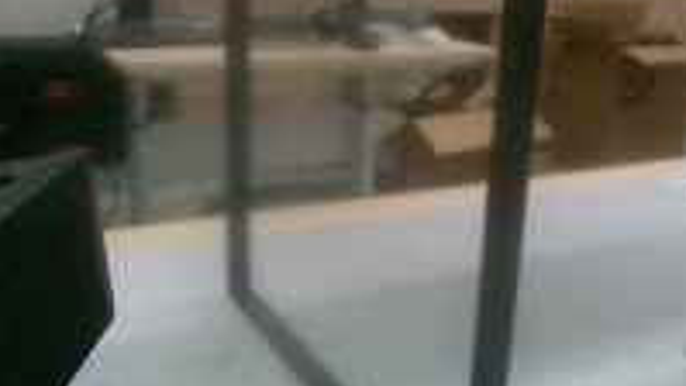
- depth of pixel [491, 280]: 0.191 metres
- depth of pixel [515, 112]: 0.179 metres
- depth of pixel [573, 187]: 0.559 metres
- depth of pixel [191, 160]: 1.790 metres
